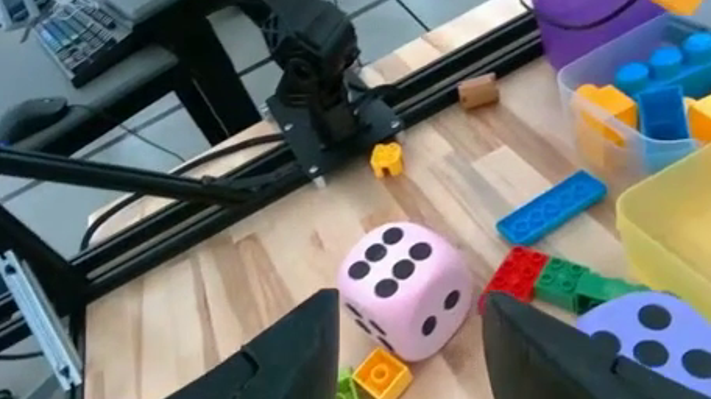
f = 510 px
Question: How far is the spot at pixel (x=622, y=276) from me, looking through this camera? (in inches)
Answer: 15 inches from the camera.

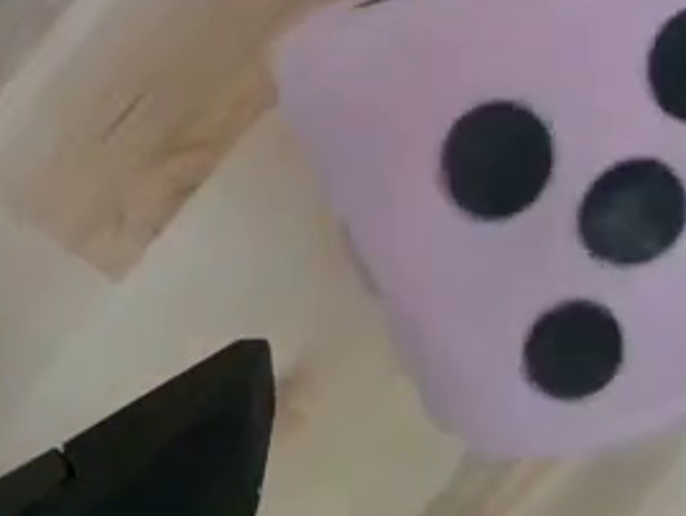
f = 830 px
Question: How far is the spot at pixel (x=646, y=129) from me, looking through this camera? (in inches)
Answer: 5 inches from the camera.

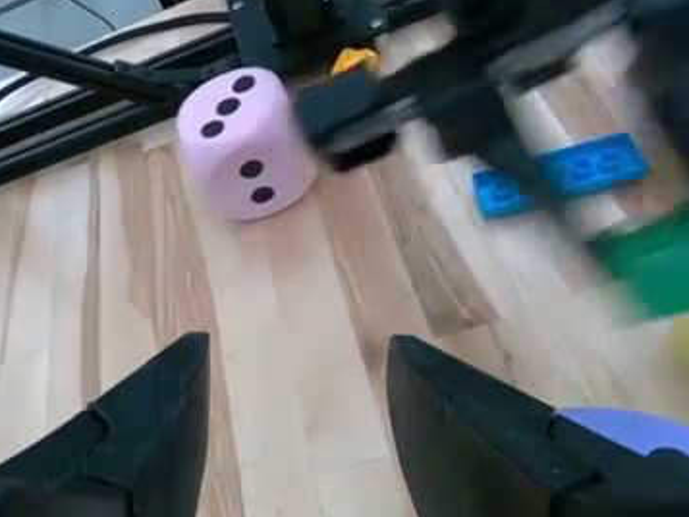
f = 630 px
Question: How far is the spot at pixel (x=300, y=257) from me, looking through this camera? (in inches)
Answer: 17 inches from the camera.

